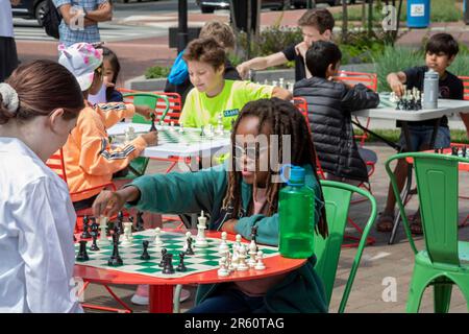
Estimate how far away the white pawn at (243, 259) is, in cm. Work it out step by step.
Endpoints: (243, 244), (242, 270)
Actual size ≈ 9.4 cm
Size in the image = √((243 − 242)² + (270 − 244)²) = 26 px
Focal length ≈ 1110 px
Distance from the camera = focal length × actual size ÷ size in the image = 1110 × 9.4 ÷ 26 = 401.3 cm
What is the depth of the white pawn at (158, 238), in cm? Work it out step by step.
Endpoints: (156, 227), (158, 247)
Actual size ≈ 7.8 cm
Size in the image = √((158 − 156)² + (247 − 227)²) = 20 px
Distance from the camera = focal length × actual size ÷ size in the image = 1110 × 7.8 ÷ 20 = 432.9 cm
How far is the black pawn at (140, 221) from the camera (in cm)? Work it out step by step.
Endpoints: (139, 211), (139, 230)
Actual size ≈ 8.7 cm
Size in the image = 230 − 211 = 19 px
Distance from the camera = focal length × actual size ÷ size in the image = 1110 × 8.7 ÷ 19 = 508.3 cm
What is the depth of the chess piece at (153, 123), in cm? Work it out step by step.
Endpoints: (153, 113), (152, 131)
Actual size ≈ 12.2 cm
Size in the image = √((153 − 152)² + (131 − 113)²) = 18 px
Distance from the camera = focal length × actual size ÷ size in the image = 1110 × 12.2 ÷ 18 = 752.3 cm
